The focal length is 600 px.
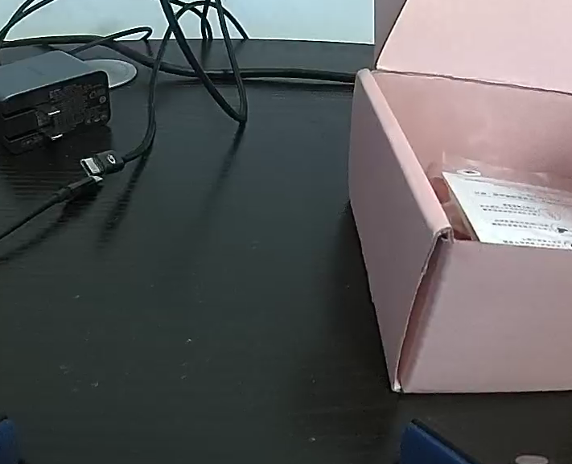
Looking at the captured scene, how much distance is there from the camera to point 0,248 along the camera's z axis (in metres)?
0.216

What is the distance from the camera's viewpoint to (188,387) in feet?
0.553

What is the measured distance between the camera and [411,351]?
0.534ft

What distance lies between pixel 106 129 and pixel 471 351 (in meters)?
0.225

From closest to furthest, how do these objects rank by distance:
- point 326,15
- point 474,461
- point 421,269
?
point 474,461
point 421,269
point 326,15

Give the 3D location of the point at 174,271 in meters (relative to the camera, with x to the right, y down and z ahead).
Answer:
(-0.040, 0.014, 0.212)

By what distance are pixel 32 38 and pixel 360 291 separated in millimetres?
370

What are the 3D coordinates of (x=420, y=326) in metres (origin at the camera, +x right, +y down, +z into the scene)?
(0.036, 0.024, 0.157)

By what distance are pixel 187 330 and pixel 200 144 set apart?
13.5 centimetres

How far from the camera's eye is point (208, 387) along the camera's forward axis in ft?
0.555

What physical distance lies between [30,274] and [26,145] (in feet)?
0.341

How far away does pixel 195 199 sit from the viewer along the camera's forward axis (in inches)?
9.96

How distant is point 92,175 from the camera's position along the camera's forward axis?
247mm

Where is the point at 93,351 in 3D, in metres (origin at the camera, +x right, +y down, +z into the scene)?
(-0.059, 0.036, 0.177)

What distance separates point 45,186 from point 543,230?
0.208m

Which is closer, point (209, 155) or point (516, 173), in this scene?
point (516, 173)

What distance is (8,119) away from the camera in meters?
0.269

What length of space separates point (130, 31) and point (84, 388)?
1.140 ft

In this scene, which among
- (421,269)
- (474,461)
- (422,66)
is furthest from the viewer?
(422,66)

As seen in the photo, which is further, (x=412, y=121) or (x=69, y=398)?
(x=412, y=121)

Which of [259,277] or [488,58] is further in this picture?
[488,58]

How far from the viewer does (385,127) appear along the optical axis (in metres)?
0.182

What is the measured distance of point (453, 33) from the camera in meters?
0.234
